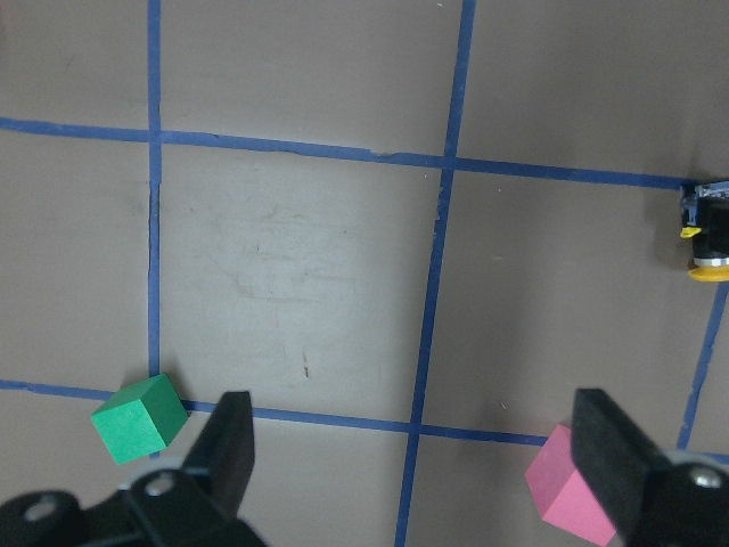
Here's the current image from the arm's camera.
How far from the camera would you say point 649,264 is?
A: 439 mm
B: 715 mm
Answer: A
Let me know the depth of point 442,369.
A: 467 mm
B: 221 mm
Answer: A
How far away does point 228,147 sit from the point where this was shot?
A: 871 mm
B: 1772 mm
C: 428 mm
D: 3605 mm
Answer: C
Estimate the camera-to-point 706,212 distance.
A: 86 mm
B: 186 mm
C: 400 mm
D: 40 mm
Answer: C
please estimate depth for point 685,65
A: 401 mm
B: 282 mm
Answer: A
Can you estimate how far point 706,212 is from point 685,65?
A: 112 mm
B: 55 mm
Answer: A
